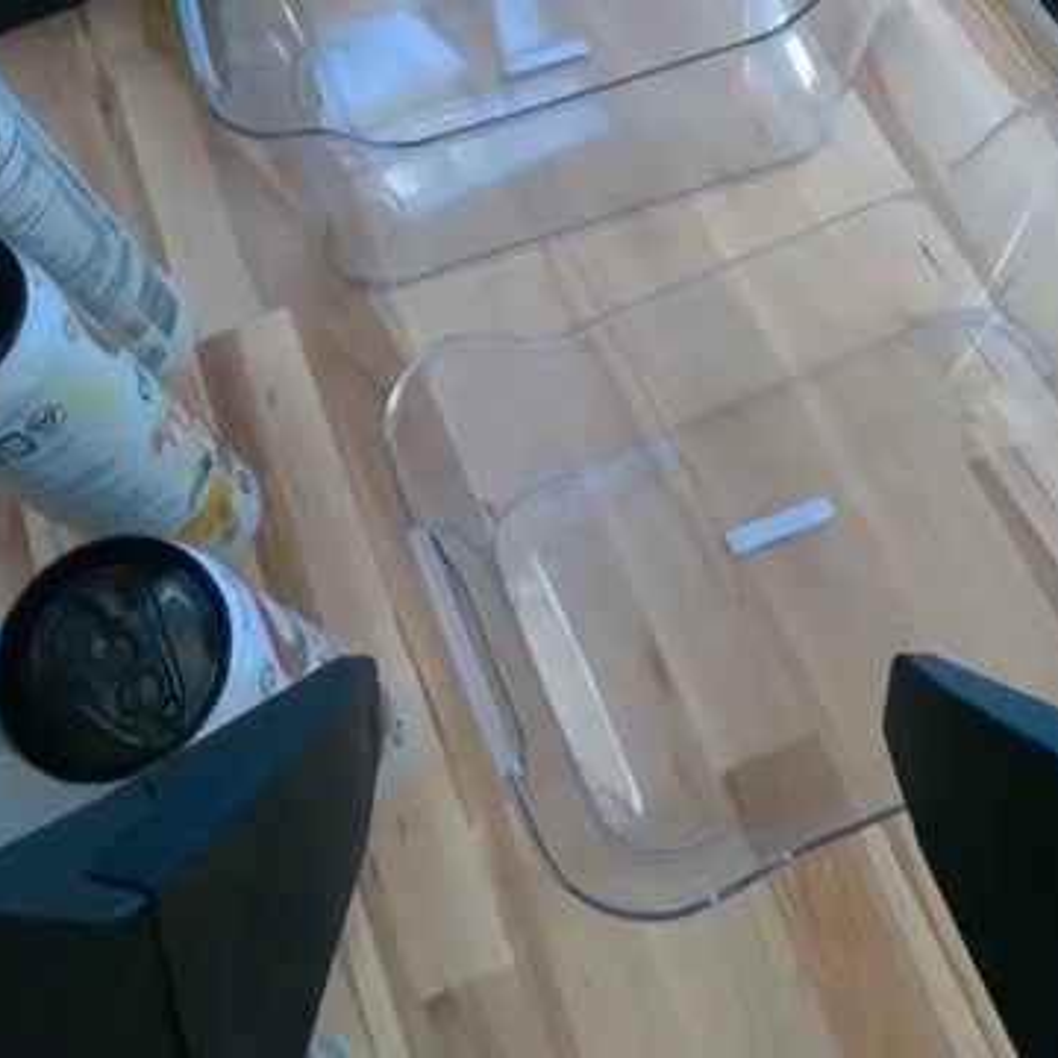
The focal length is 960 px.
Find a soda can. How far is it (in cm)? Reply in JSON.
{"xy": [142, 648], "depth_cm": 20.6}
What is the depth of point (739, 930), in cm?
31.7
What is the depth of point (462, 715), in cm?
34.9
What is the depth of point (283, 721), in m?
0.085
